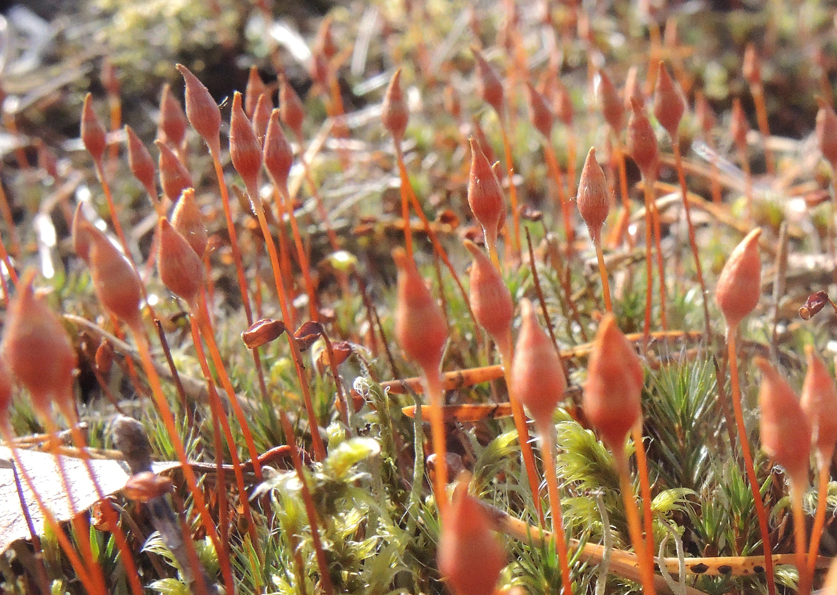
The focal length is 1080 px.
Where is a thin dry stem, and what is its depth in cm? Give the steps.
Position in the image: (691, 233)
Endpoints: (675, 138), (708, 337)
Size in the image = sqrt((708 - 675)^2 + (337 - 138)^2) = 202 px
True size: about 1.6 cm
Distance from the camera = focal length * true size / size in the image = 1080 * 1.6 / 202 = 8.6 cm
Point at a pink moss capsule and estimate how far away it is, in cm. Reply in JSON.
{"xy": [613, 384], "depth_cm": 5.3}
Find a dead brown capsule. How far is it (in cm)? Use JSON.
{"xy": [145, 486], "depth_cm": 5.9}
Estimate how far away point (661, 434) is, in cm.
8.1
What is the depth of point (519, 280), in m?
0.102
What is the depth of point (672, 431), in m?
0.080
